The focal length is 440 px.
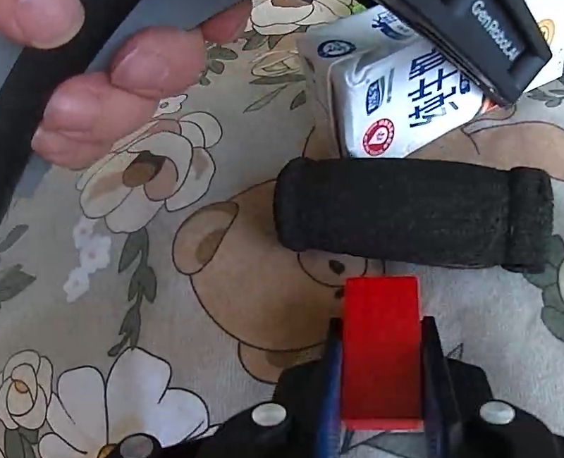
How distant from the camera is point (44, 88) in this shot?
0.09m

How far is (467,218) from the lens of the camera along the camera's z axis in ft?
0.37

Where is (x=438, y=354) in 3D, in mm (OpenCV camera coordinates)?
(36, 30, 93)

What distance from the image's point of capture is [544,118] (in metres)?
0.16

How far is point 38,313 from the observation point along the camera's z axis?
6.31 inches

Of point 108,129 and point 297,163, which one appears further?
point 297,163

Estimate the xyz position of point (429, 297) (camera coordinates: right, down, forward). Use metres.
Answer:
(0.046, 0.022, 0.130)

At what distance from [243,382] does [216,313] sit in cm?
2.5

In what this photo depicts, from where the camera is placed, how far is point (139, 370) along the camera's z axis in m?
0.14

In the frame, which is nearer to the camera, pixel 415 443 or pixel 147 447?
pixel 147 447

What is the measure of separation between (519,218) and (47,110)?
126 millimetres

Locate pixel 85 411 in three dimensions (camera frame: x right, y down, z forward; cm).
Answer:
(-7.1, 6.1, 13.0)

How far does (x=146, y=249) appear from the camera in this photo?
0.541 ft

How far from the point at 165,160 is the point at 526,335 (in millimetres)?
163

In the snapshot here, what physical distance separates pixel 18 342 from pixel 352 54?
169mm

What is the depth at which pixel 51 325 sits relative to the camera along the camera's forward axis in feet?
0.51

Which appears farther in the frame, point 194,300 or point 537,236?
point 194,300

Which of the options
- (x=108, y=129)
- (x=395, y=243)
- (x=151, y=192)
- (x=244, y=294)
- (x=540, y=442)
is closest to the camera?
(x=540, y=442)

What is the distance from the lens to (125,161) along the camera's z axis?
0.20 m

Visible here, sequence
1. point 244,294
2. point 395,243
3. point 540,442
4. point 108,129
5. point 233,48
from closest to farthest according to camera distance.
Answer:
point 540,442 < point 108,129 < point 395,243 < point 244,294 < point 233,48

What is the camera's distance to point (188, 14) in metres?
0.09

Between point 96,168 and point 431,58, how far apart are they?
0.553 ft

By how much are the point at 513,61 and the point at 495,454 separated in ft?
0.28
